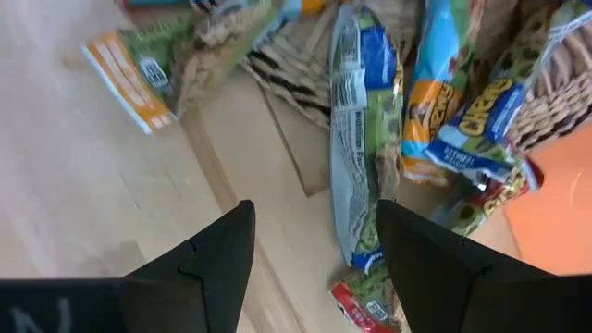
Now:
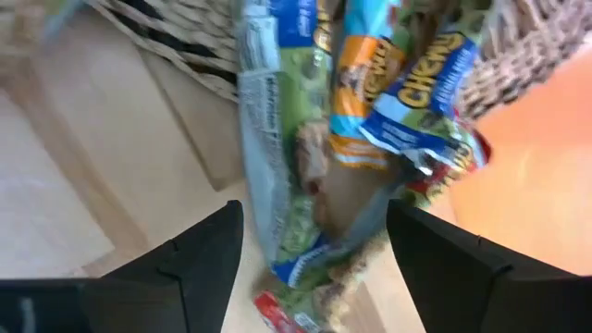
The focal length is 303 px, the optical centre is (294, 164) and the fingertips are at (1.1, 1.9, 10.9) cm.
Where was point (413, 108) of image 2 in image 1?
[470, 136]
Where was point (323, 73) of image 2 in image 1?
[398, 109]
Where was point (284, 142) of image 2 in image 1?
[366, 160]
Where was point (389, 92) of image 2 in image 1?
[451, 123]
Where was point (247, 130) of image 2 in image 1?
[335, 151]
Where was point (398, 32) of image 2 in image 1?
[457, 78]
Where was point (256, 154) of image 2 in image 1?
[340, 168]
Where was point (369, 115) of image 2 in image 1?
[433, 141]
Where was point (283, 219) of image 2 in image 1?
[362, 219]
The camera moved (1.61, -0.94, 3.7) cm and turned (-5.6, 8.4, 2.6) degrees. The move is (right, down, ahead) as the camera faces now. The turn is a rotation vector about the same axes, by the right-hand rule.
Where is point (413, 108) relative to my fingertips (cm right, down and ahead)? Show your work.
Same point in image 1: (470, 136)
Lens distortion: small
Corrected for the turn = (470, 136) rotated by (5.6, -8.4, -2.6) degrees = (415, 102)
Disparity in y = 102 - 108 = -6 px, too small to triangulate
Depth by eye ≈ 11.3 cm
Right of the camera = (x - centre x) * depth / focal length = (413 - 294) * 11.3 / 303 = 4.4 cm
Down from the camera = (y - centre y) * depth / focal length = (108 - 164) * 11.3 / 303 = -2.1 cm
Offset = (right, down, depth) - fingertips = (4.4, -2.1, 11.3) - (1.1, 1.9, 10.9) = (3.3, -4.0, 0.4) cm
If I closed now, would that point be between the fingertips? no
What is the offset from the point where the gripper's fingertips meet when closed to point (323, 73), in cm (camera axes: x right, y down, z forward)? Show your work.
Same point in image 1: (398, 109)
Lens distortion: small
Corrected for the turn = (398, 109) rotated by (5.6, -8.4, -2.6) degrees = (349, 77)
Disparity in x = 349 - 323 = 26 px
Pixels from centre = 349 - 294 = 55 px
Depth = (focal length * move right - pixels from centre * move ahead) / disparity = (303 * 1.61 - 55 * 3.7) / 26 = (487.83 - 203.5) / 26 = 284.33 / 26 = 10.9 cm
Right of the camera = (x - centre x) * depth / focal length = (323 - 294) * 10.9 / 303 = 1.0 cm
Down from the camera = (y - centre y) * depth / focal length = (73 - 164) * 10.9 / 303 = -3.3 cm
Offset = (right, down, depth) - fingertips = (1.0, -3.3, 10.9) - (1.1, 1.9, 10.9) = (-0.1, -5.2, 0.0) cm
If I closed now, would that point be between the fingertips? no
